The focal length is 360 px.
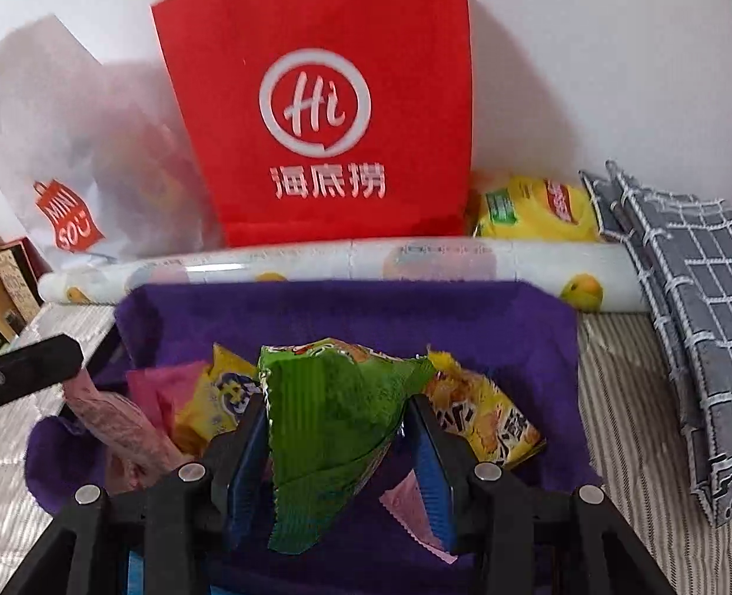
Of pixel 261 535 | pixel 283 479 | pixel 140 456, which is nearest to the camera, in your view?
pixel 283 479

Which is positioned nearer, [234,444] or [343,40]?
[234,444]

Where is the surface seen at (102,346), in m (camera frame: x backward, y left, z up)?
(-0.236, 0.213, -0.039)

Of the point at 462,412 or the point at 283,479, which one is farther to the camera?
the point at 462,412

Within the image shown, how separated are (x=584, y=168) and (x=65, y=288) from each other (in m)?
0.606

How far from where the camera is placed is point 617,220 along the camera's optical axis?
0.284 meters

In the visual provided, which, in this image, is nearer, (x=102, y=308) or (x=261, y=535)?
(x=261, y=535)

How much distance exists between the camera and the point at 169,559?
0.045m

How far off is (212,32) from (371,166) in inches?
6.42

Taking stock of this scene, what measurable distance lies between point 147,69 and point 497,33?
37.2cm

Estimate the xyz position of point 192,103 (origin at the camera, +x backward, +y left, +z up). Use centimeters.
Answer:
(-23.7, 13.6, 15.9)

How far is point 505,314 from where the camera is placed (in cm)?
24.5

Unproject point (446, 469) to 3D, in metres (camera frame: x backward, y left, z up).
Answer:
(-0.079, -0.020, -0.041)

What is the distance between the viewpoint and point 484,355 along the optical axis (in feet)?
0.769

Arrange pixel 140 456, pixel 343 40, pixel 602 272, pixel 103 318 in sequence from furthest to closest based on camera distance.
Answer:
1. pixel 103 318
2. pixel 602 272
3. pixel 343 40
4. pixel 140 456

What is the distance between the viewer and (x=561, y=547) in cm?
6.1

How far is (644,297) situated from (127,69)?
1.872 feet

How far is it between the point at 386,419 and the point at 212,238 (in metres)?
0.321

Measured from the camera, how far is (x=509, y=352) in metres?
0.229

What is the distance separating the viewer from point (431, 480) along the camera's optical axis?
8.5cm

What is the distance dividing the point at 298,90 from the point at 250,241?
0.500ft

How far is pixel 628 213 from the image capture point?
239 millimetres

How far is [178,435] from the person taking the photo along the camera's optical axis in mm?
158
